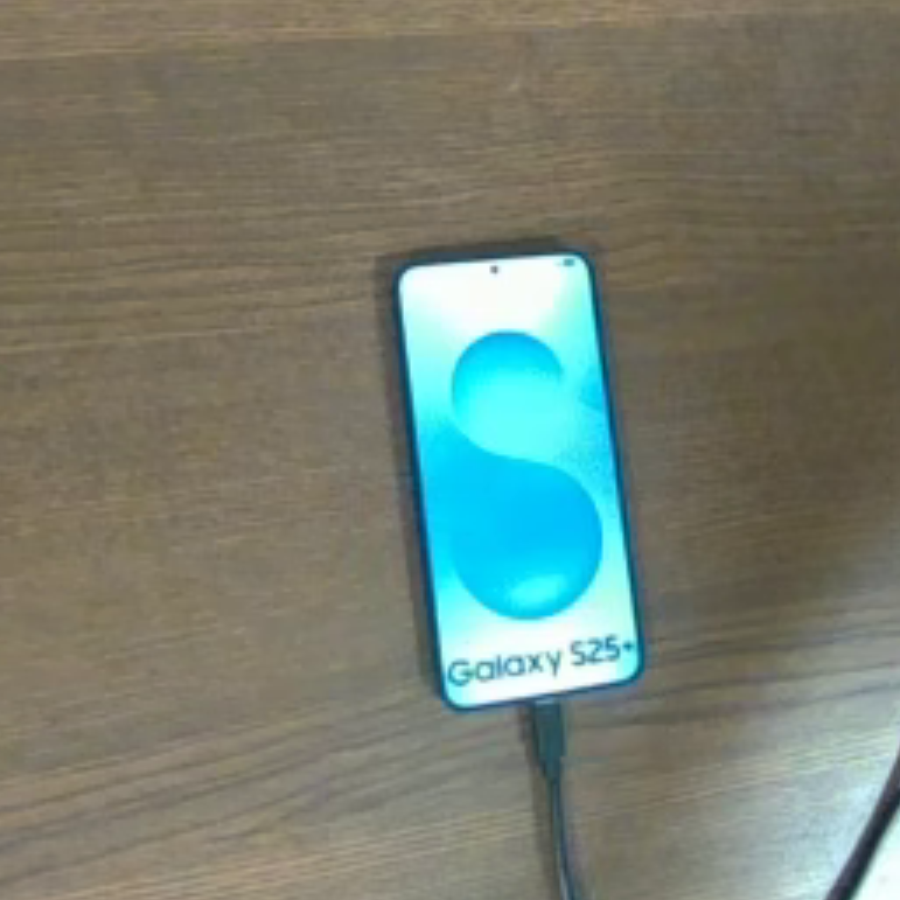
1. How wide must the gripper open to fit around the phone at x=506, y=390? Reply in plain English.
I'd estimate 0.075 m.
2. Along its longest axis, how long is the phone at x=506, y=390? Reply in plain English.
It measures roughly 0.157 m.
